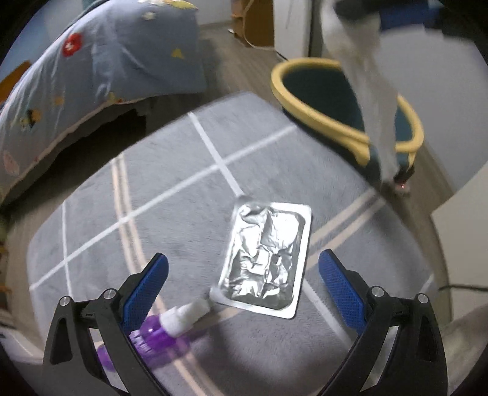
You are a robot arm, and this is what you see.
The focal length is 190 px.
Operator: If a robot wrongly reported which side of the purple spray bottle near <158, 341> the silver foil blister pack is on, what did it report, right or left?
Robot: left
Operator: From the camera's view, can you rule out the silver foil blister pack being to the right of the purple spray bottle near <158, 341>?
Robot: no
